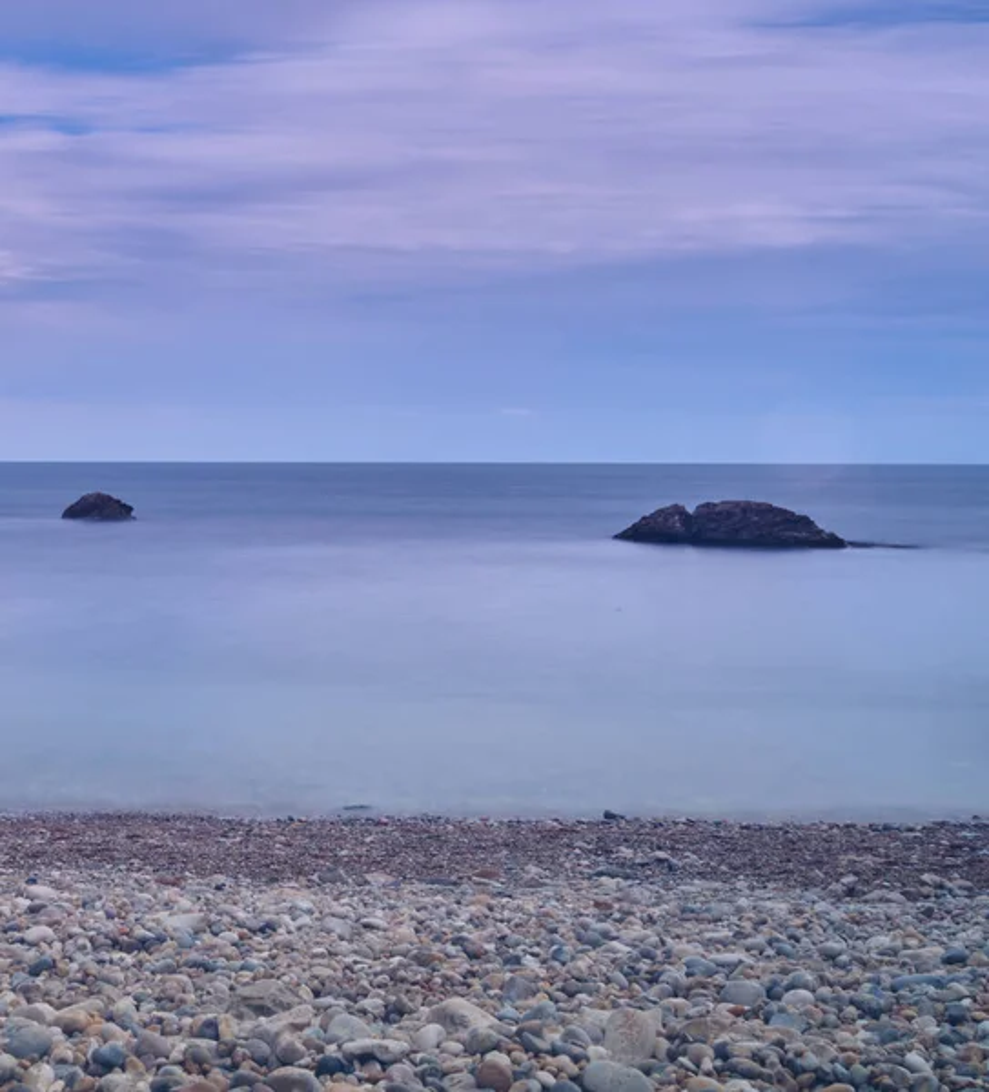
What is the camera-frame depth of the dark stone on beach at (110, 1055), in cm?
418.8
